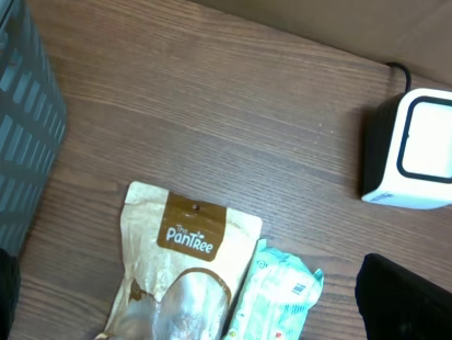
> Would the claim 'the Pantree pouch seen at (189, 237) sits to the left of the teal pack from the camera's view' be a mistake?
No
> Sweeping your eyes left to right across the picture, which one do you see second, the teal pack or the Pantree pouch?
The teal pack
